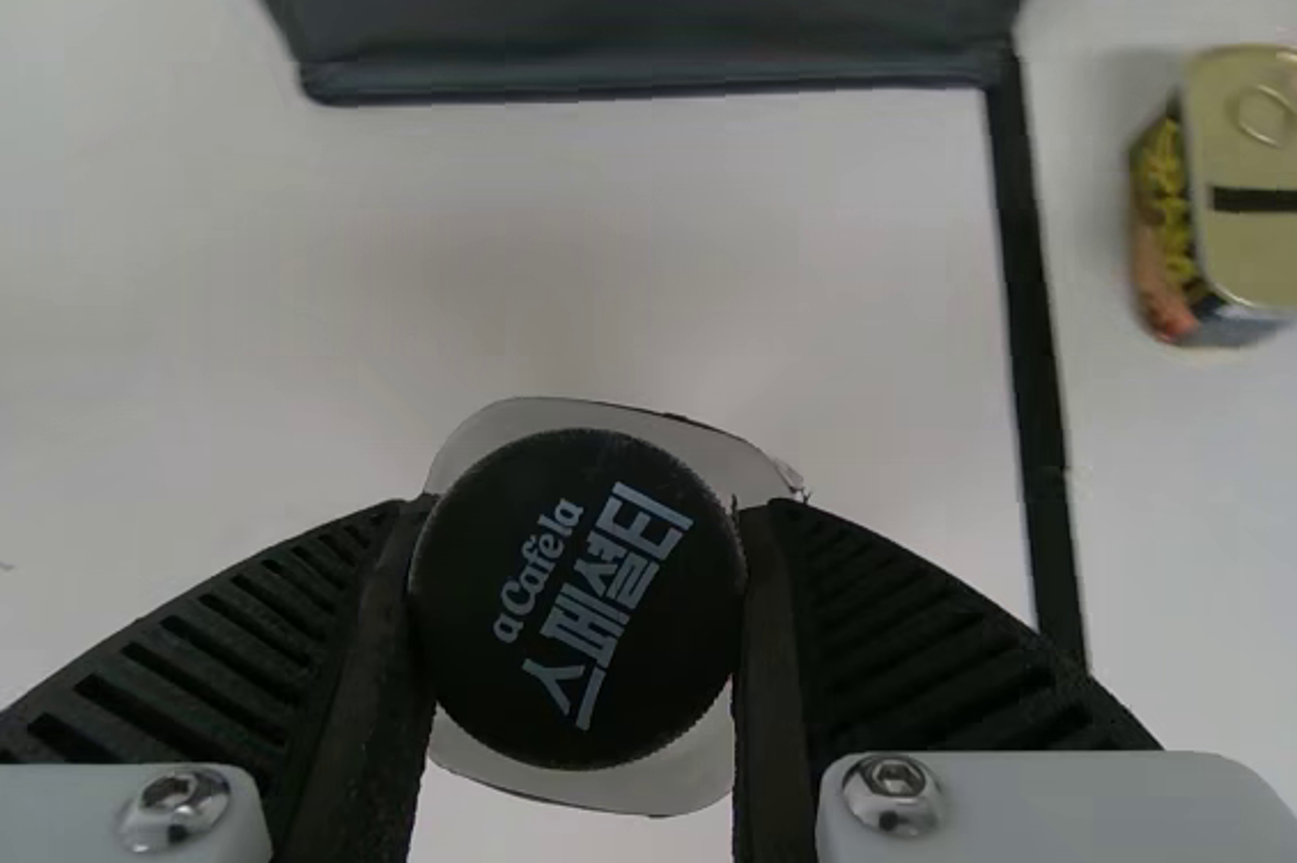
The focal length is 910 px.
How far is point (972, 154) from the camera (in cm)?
37.0
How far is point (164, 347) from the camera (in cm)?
36.2
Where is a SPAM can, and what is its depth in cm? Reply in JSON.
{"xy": [1245, 230], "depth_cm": 30.9}
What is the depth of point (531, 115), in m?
0.379
